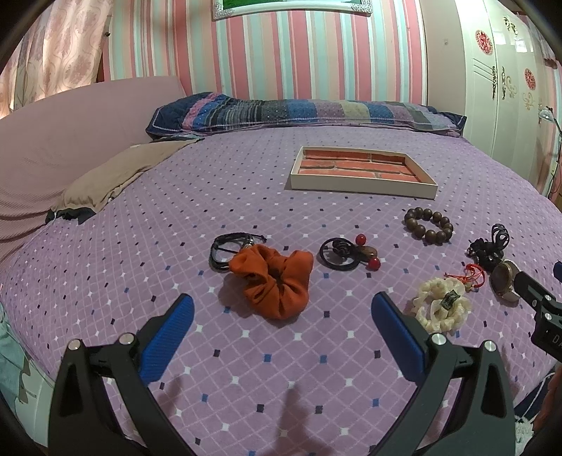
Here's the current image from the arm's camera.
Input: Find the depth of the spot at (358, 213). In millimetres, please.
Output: Estimated at 361 mm.
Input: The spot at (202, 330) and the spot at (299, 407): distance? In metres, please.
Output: roughly 0.126 m
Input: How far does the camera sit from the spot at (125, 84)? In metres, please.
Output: That's 0.890 m.
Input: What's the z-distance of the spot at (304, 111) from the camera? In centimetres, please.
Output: Roughly 111.8 cm.
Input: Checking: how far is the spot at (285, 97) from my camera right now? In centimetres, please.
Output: Looks like 160.3 cm.
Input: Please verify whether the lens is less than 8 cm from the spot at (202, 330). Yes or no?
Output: No.
